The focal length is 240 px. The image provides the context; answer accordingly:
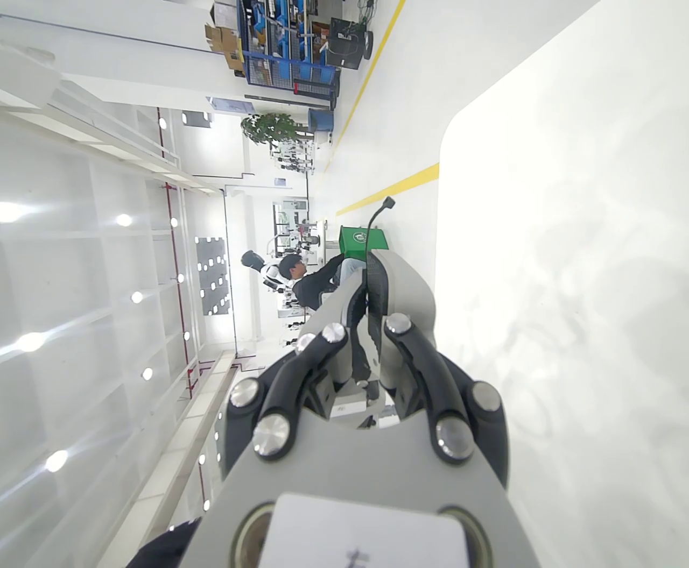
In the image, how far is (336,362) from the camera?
0.083 meters

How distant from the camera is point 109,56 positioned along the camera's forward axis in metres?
3.415

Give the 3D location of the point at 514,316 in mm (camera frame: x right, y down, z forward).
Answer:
(173, 59, 278)

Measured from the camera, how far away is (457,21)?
4.351 feet

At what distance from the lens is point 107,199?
4397 millimetres

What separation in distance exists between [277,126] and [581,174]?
529.0 cm

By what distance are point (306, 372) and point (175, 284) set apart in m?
7.433

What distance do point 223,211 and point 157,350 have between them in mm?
3610

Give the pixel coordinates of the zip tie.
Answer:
[388,203]

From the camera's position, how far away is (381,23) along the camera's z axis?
236.6cm

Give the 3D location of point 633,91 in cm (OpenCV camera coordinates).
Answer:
(19.9, -12.9, 17.7)

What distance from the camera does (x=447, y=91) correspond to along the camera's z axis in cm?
144.0

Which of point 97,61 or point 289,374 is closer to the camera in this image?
point 289,374

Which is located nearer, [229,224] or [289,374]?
[289,374]

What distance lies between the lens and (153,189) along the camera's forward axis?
5.593m

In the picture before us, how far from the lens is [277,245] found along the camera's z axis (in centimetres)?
674.1

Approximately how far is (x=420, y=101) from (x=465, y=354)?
1.924m

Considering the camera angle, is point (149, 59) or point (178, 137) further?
point (178, 137)
